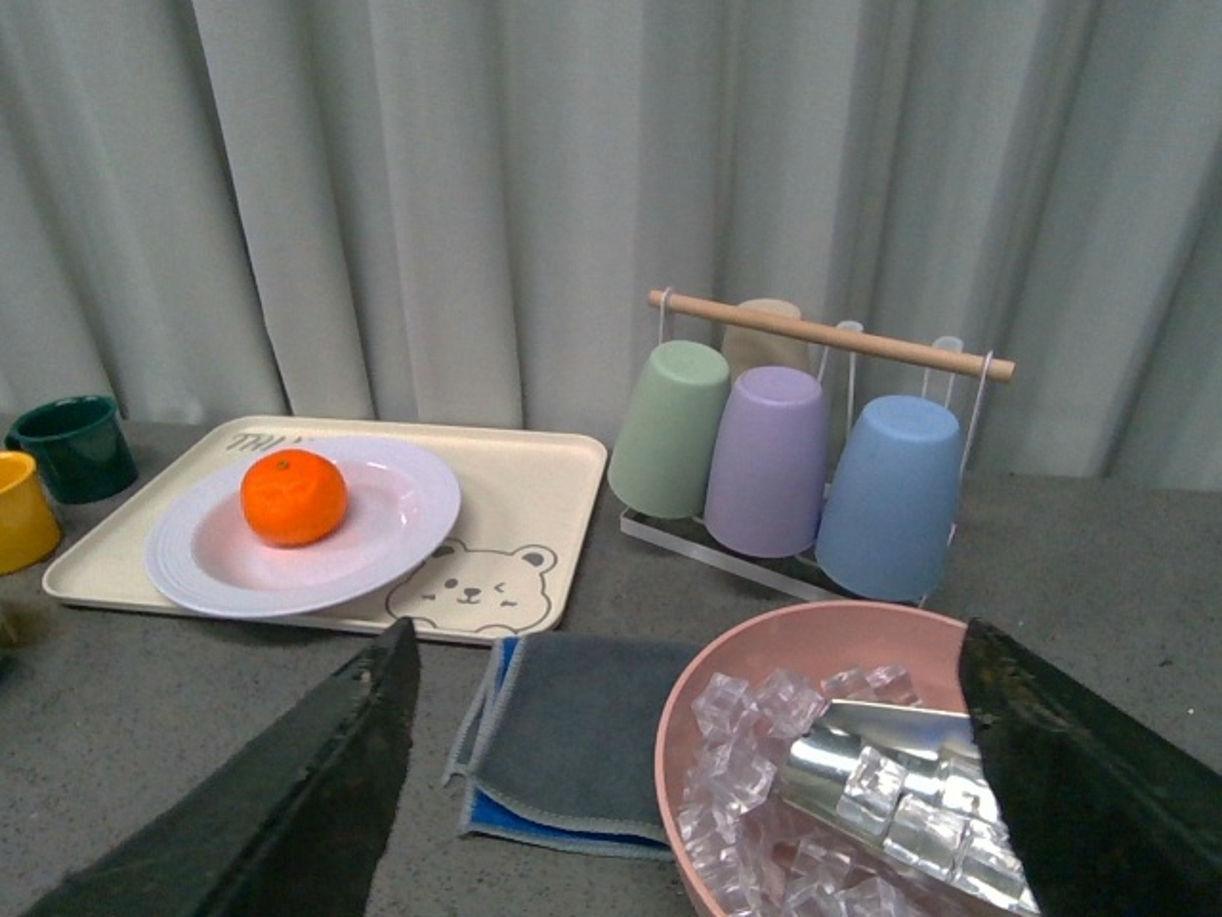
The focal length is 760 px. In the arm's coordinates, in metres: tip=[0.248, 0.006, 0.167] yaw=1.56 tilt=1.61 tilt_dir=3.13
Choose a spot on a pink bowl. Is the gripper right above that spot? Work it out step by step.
Pink bowl: at (821, 639)
Going straight down, the gripper lands: below the picture
Gap right in the picture ≈ 0.092 m
Gap up in the picture ≈ 0.219 m
Picture right, in the arm's axes = (cos(yaw), sin(yaw)) = (cos(1.56), sin(1.56)) = (0.011, 1.000)
Picture up, in the arm's axes = (-sin(yaw), cos(yaw)) = (-1.000, 0.011)
Move = gap right × picture right + gap up × picture up = 0.092 × (0.011, 1.000) + 0.219 × (-1.000, 0.011) = (-0.218, 0.094) m
Target = tip + move = (0.248, 0.006) + (-0.218, 0.094) = (0.030, 0.100) m
Length of the move = √((-0.218)² + 0.094²) = 0.237 m
Lined up (within 0.02 m)? 0.237 ≥ 0.02, so no
